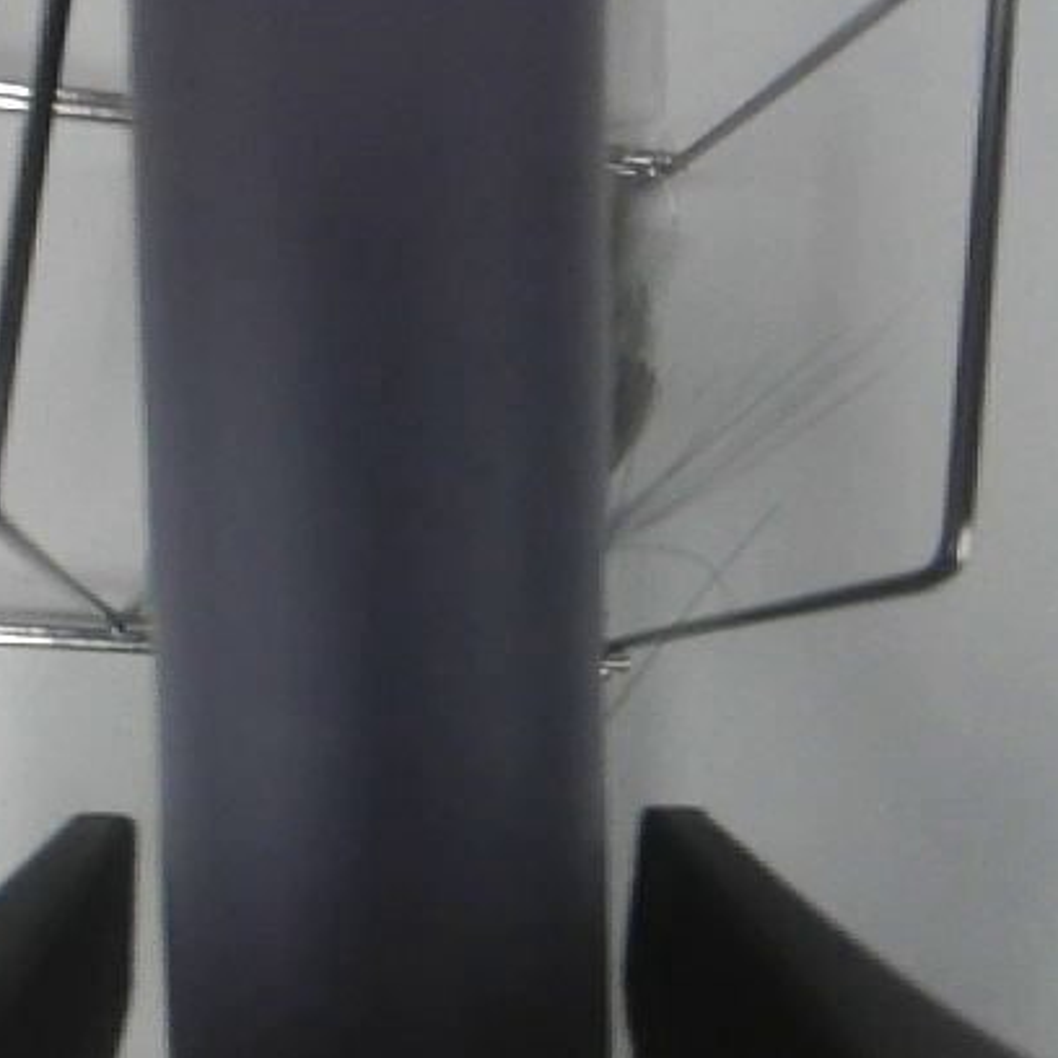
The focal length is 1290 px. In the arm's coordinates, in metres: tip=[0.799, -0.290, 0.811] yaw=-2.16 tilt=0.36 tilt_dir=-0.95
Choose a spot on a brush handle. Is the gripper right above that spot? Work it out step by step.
Brush handle: pixel (369, 641)
Going straight down, the gripper lands at: (384, 904)
Error right in the picture ≈ -0.004 m
Error up in the picture ≈ 0.026 m
Picture right, in the arm's axes = (cos(yaw), sin(yaw)) = (cos(-2.16), sin(-2.16)) = (-0.556, -0.831)
Picture up, in the arm's axes = (-sin(yaw), cos(yaw)) = (0.831, -0.556)
Move = error right × picture right + error up × picture up = -0.004 × (-0.556, -0.831) + 0.026 × (0.831, -0.556) = (0.024, -0.011) m
New position = tip + move = (0.799, -0.290) + (0.024, -0.011) = (0.823, -0.301) m
Distance to move = √(0.024² + (-0.011)²) = 0.026 m
Lined up (within 0.02 m)? 0.026 ≥ 0.02, so no
